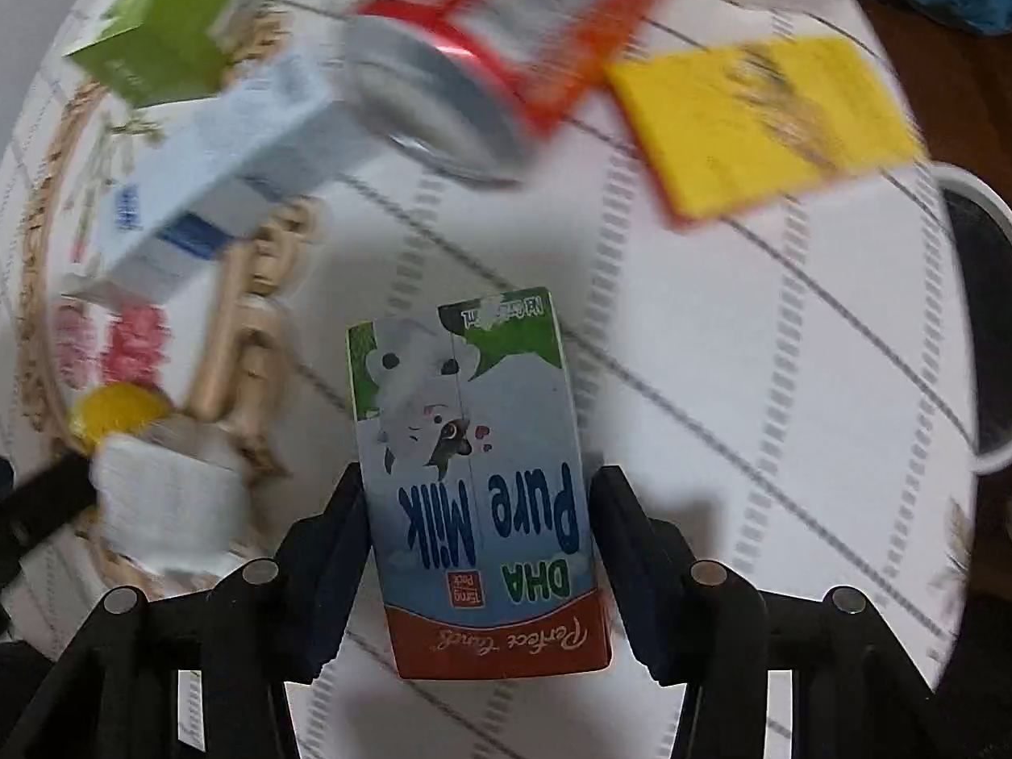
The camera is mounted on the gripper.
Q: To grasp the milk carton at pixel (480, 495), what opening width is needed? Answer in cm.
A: I'd estimate 4.7 centimetres.
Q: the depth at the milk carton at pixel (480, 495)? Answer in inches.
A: Around 3.9 inches.
